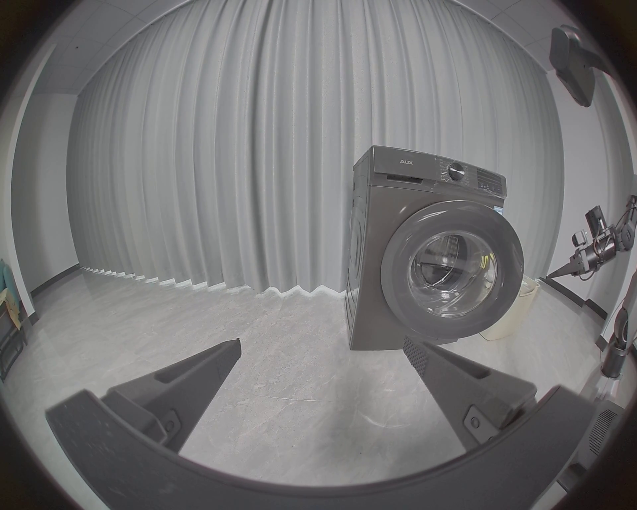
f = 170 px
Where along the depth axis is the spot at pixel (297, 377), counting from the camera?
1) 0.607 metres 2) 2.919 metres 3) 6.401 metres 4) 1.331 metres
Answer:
1) 0.607 metres
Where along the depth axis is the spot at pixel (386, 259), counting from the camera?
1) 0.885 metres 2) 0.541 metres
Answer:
2) 0.541 metres
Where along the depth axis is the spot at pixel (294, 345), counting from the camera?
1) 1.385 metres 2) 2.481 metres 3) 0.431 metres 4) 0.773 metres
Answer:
4) 0.773 metres
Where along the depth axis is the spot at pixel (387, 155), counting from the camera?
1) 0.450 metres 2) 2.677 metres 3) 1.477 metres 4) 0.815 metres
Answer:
1) 0.450 metres
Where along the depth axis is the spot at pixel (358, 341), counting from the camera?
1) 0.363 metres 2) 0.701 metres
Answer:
2) 0.701 metres
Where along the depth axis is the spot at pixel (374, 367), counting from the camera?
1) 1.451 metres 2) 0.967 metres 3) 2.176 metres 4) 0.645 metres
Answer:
4) 0.645 metres
